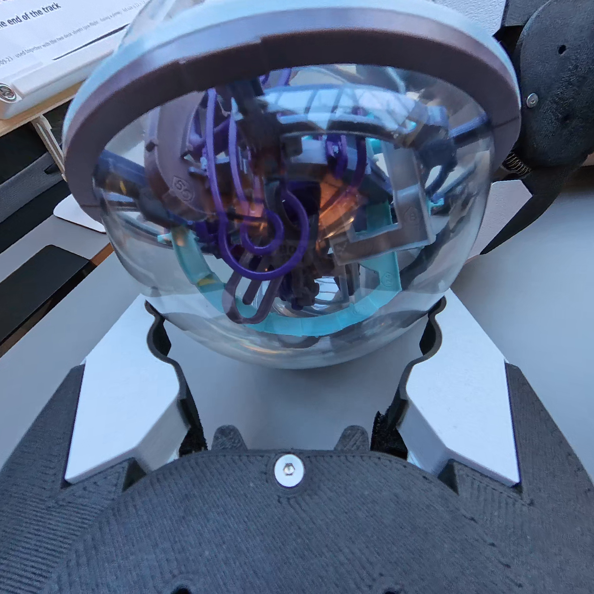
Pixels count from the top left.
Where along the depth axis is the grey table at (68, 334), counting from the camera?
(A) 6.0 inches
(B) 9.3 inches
B
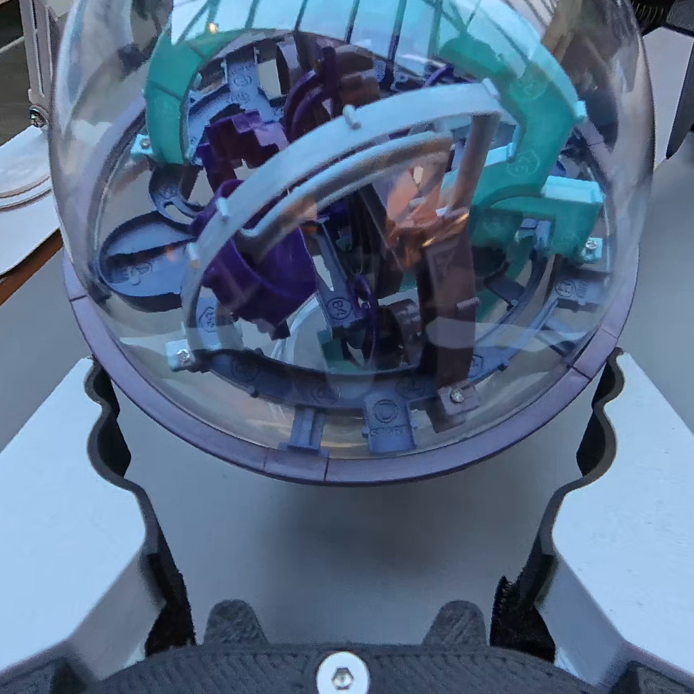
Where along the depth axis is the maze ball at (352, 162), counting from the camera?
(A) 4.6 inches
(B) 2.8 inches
B
